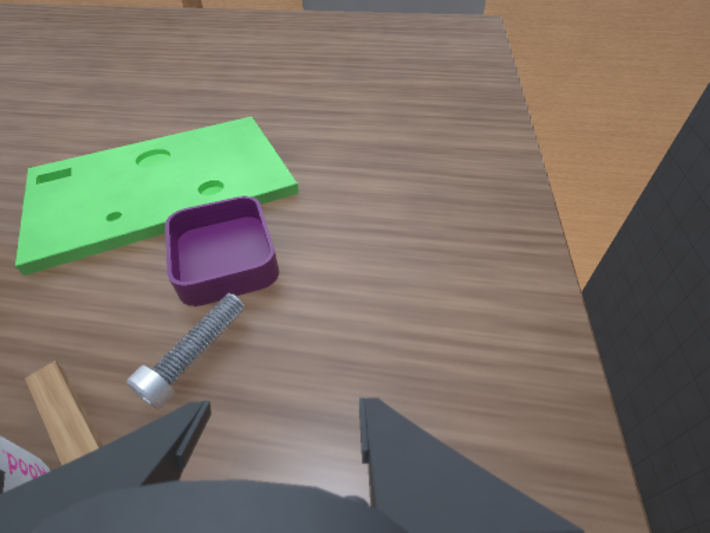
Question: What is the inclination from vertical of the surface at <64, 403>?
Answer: ~89 degrees.

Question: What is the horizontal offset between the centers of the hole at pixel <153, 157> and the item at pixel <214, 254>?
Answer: ~12 cm.

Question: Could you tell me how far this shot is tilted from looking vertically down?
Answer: ~43 degrees.

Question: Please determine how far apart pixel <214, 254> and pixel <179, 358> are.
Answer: ~8 cm.

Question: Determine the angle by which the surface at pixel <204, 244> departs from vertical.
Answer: ~90 degrees.

